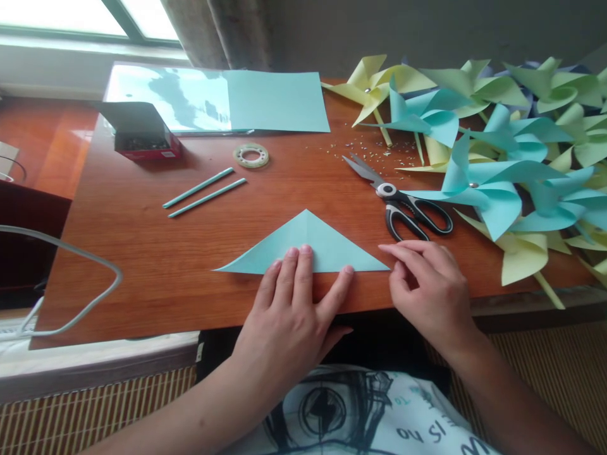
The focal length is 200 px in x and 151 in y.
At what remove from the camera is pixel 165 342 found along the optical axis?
16.84 inches

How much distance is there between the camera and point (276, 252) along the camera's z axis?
0.788ft

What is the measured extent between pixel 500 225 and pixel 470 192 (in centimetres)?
6.5

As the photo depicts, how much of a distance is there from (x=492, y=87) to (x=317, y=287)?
0.491 meters

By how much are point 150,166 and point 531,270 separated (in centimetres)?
50.3

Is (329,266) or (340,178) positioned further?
(340,178)

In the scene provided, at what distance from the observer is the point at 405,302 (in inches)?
7.77

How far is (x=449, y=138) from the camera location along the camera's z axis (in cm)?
26.2

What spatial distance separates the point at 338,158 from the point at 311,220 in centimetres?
13.2

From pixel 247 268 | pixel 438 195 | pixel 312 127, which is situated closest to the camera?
pixel 247 268

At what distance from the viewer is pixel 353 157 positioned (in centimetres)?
27.9

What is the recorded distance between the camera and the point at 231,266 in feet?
0.718

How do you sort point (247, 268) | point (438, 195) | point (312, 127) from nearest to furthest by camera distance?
point (247, 268) < point (438, 195) < point (312, 127)

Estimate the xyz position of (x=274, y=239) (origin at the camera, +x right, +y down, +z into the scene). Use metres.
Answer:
(-0.033, 0.019, 0.243)

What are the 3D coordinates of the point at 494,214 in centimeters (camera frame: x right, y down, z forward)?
(24.4, -2.1, 22.8)

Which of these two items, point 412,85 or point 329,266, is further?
point 412,85

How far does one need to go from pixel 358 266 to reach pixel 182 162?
0.930 feet

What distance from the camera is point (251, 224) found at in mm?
255

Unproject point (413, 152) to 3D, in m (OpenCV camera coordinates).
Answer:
(0.174, -0.157, 0.295)

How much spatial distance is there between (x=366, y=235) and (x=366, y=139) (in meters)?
0.201

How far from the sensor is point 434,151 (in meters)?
0.280

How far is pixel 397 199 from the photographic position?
26.0cm
